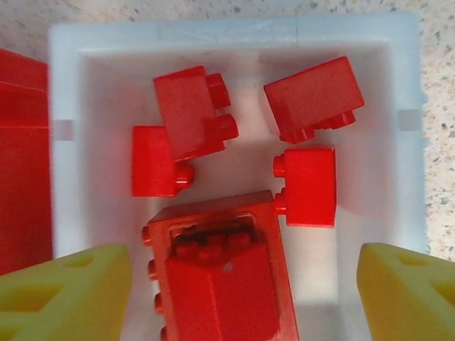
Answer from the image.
Given the red lego at column 318, row 98, is the white bin at column 104, row 65 left or right of it in the image?
Answer: left
Is the red lego at column 318, row 98 under 7 centimetres wide? (yes/no)
Answer: Yes
